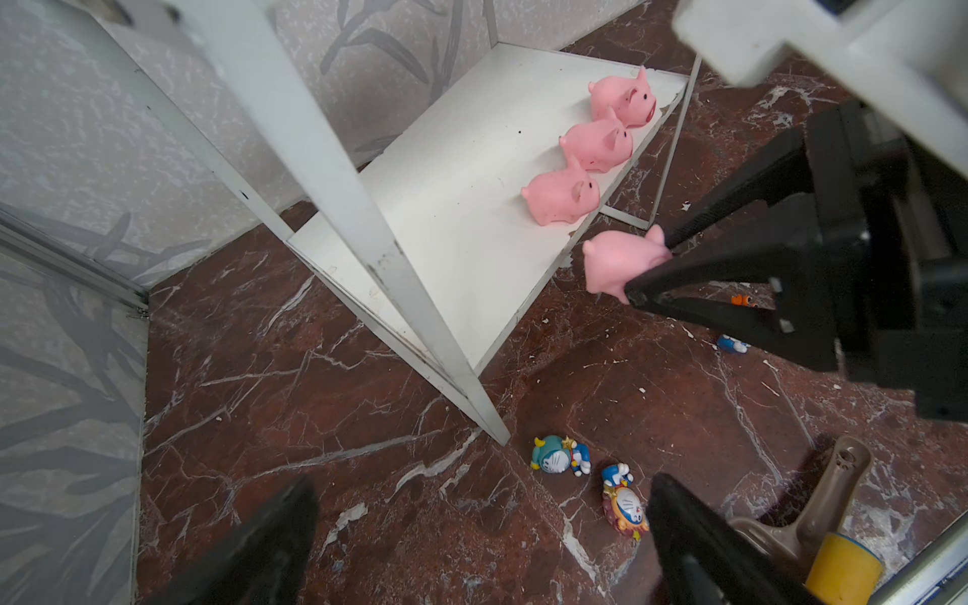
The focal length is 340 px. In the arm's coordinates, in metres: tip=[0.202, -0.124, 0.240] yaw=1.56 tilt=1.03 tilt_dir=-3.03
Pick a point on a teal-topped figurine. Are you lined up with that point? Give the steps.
Teal-topped figurine: at (559, 455)
Where the gripper would land if lowered straight down: (533, 516)
Gap right in the picture ~ 0.029 m
Gap up in the picture ~ 0.041 m
Picture right, in the arm's axes = (cos(yaw), sin(yaw)) = (cos(1.56), sin(1.56)) = (0.011, 1.000)
Picture up, in the arm's axes = (-sin(yaw), cos(yaw)) = (-1.000, 0.011)
Move = gap right * picture right + gap up * picture up = 0.029 * (0.011, 1.000) + 0.041 * (-1.000, 0.011) = (-0.041, 0.029) m
New position = tip + move = (0.202, -0.124) + (-0.041, 0.029) = (0.161, -0.095) m
Length of the move = sqrt((-0.041)**2 + 0.029**2) = 0.050 m
Lined up (within 0.02 m)? 0.050 >= 0.02, so no
